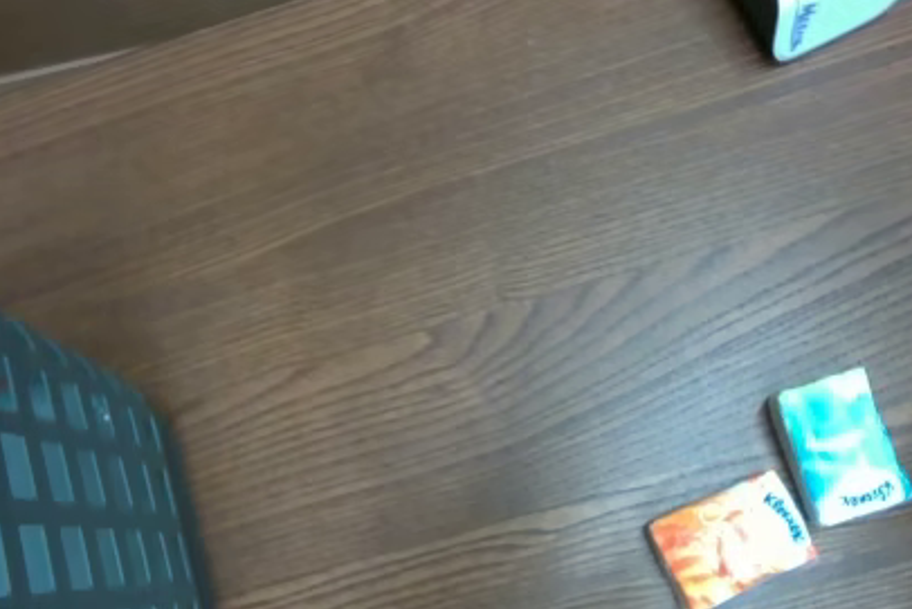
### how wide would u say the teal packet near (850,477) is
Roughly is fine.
0.05 m

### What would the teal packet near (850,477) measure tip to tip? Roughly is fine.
0.07 m

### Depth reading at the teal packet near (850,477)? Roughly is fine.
0.38 m

